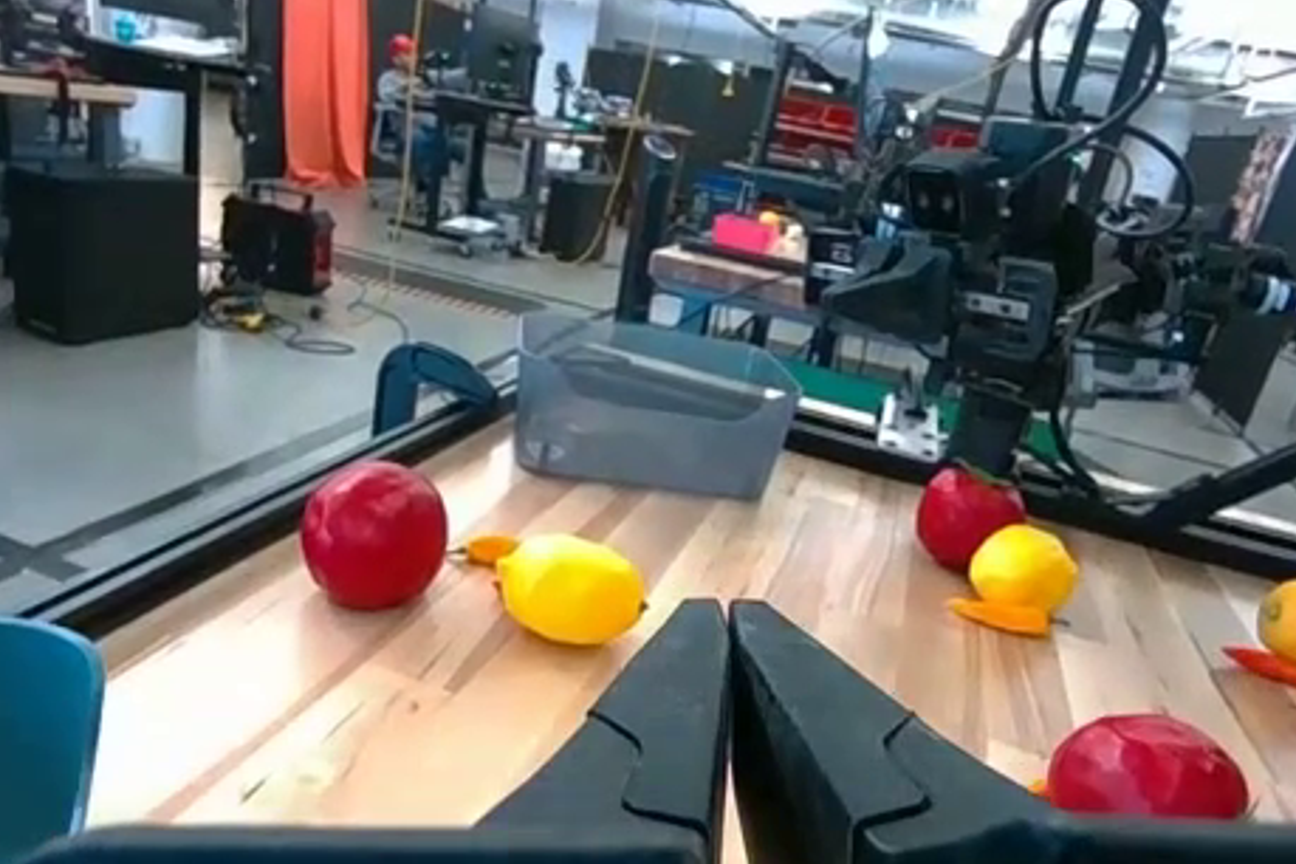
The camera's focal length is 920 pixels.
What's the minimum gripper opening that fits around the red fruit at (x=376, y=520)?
63mm

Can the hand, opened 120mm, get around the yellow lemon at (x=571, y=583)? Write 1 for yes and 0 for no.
1

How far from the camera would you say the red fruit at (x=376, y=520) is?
414mm

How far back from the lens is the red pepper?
527mm

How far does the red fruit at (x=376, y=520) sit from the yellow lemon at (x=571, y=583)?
93mm

